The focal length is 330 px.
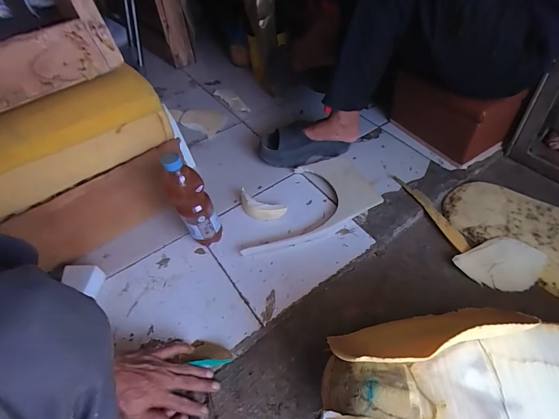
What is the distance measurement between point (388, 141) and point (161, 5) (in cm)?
77.9

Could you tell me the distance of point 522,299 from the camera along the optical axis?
0.585 meters

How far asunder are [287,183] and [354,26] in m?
0.376

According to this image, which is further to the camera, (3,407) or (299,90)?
(299,90)

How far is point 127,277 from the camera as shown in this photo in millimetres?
713

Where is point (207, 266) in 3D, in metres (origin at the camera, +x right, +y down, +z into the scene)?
(-0.147, 0.120, 0.717)

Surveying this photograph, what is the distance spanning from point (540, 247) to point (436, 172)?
29.0cm

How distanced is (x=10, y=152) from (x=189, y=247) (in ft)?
1.095

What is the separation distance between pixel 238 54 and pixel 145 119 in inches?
26.01

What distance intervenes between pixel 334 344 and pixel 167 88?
0.985m

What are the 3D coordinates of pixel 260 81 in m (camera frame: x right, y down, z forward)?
(-0.054, -0.405, 1.065)

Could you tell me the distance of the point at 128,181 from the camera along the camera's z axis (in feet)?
2.327

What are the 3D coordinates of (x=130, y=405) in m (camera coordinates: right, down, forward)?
(-0.206, 0.275, 0.492)

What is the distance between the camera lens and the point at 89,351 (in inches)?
10.29

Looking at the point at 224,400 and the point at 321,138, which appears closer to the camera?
the point at 224,400

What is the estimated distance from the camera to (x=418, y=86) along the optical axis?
2.656 feet

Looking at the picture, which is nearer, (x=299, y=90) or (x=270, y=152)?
(x=270, y=152)

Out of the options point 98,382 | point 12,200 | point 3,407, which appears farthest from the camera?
point 12,200

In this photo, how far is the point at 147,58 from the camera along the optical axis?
1.202 metres

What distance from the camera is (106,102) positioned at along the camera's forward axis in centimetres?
59.9

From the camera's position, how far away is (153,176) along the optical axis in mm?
725

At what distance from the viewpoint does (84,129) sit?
0.607 m

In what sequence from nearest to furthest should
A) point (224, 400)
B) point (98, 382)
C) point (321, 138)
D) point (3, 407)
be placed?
1. point (3, 407)
2. point (98, 382)
3. point (224, 400)
4. point (321, 138)
